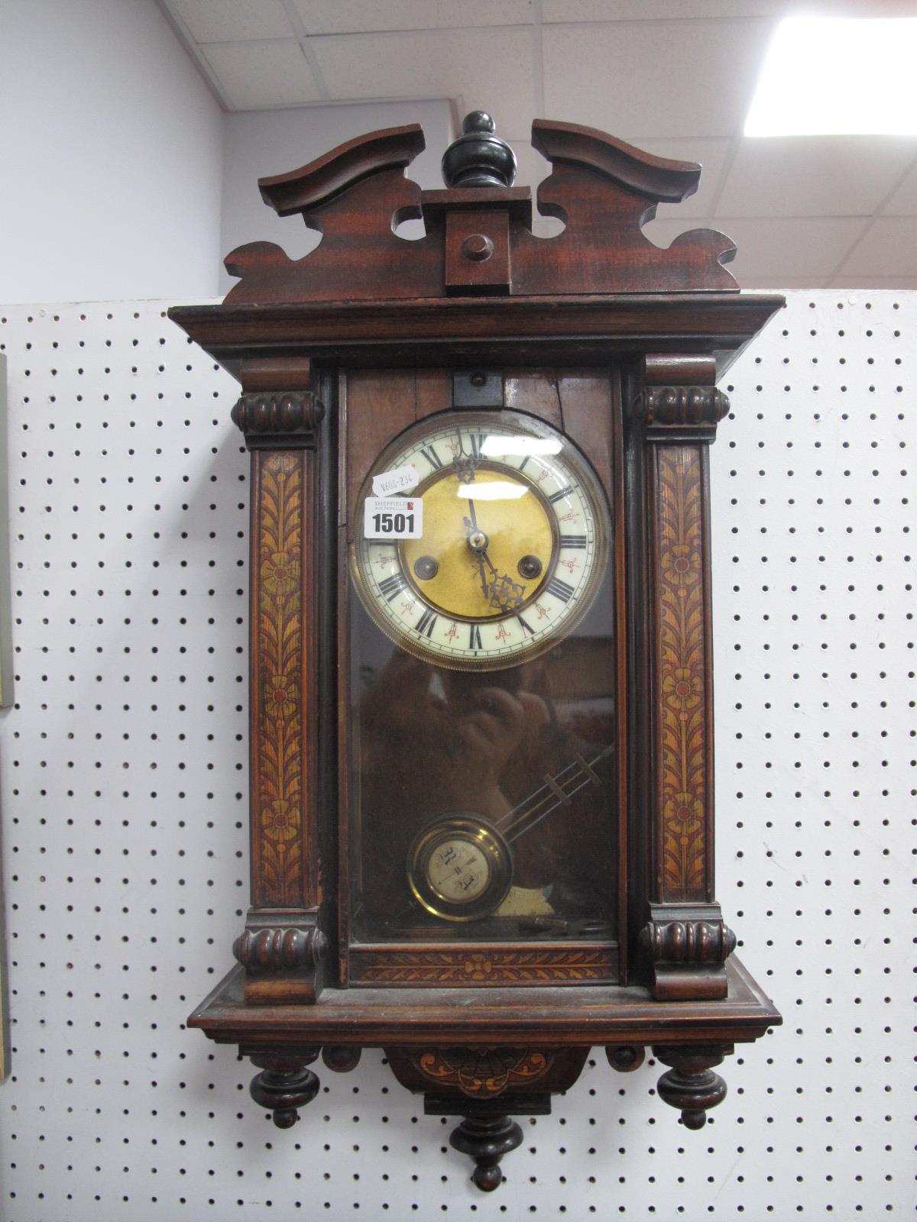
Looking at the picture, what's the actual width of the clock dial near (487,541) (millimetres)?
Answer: 164
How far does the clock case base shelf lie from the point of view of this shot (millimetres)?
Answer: 633
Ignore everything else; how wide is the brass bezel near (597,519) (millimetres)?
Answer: 168
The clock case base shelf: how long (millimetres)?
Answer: 367
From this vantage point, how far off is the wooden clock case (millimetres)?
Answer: 630
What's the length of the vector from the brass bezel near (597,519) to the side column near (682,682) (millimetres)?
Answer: 118
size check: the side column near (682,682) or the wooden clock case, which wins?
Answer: wooden clock case
